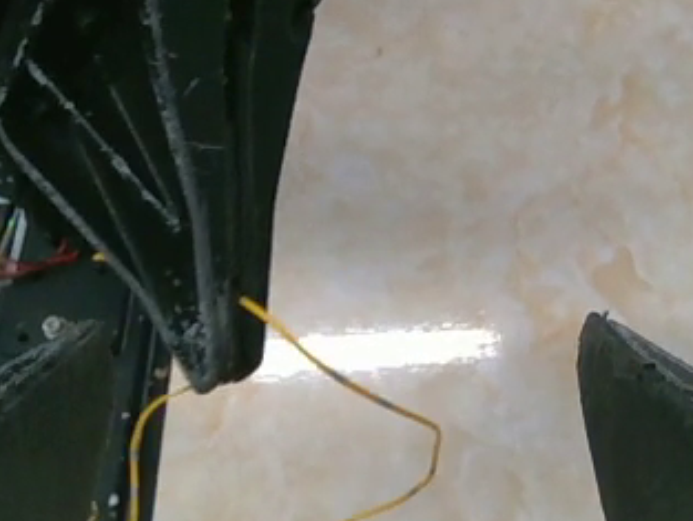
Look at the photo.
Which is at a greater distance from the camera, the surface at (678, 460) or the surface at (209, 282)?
surface at (209, 282)
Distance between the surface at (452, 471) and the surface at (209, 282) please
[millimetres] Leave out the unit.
277
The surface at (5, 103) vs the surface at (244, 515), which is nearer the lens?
surface at (5, 103)
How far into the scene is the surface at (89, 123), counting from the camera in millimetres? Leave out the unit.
185
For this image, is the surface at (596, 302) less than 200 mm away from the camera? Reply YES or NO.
NO.
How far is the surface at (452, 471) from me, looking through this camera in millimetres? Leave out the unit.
425
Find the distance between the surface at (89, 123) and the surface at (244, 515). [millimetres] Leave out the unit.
291
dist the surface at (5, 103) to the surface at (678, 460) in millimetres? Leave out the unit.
154
